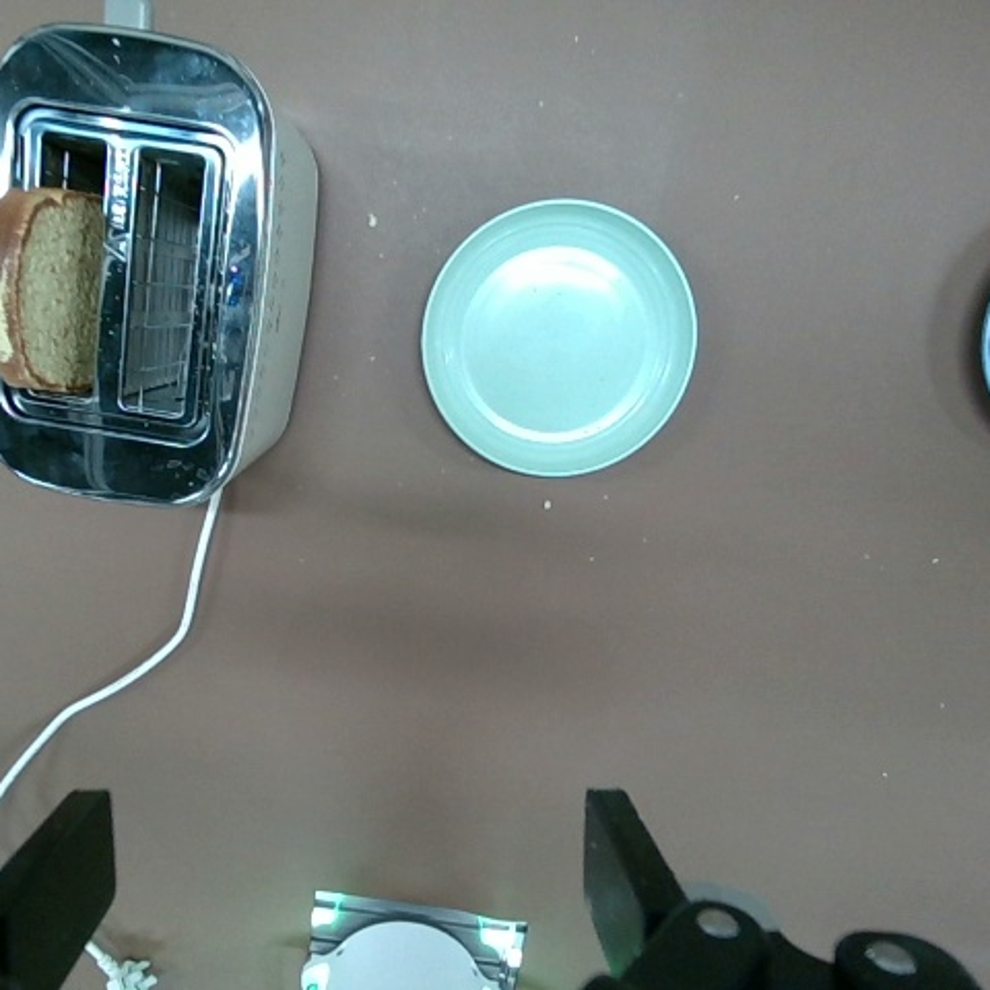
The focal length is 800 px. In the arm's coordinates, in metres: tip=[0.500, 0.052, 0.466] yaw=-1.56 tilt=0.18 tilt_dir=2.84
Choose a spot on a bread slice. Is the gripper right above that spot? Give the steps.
Bread slice: pixel (46, 236)
Going straight down, the gripper lands at: (424, 424)
Gap right in the image ~ -0.184 m
Gap up in the image ~ 0.132 m
Image right, in the arm's axes = (cos(yaw), sin(yaw)) = (cos(-1.56), sin(-1.56)) = (0.011, -1.000)
Image up, in the arm's axes = (-sin(yaw), cos(yaw)) = (1.000, 0.011)
Move = gap right * image right + gap up * image up = -0.184 * (0.011, -1.000) + 0.132 * (1.000, 0.011) = (0.130, 0.185) m
New position = tip + move = (0.500, 0.052) + (0.130, 0.185) = (0.630, 0.237) m
Length of the move = sqrt(0.130**2 + 0.185**2) = 0.226 m
Lined up (within 0.02 m)? 0.226 >= 0.02, so no
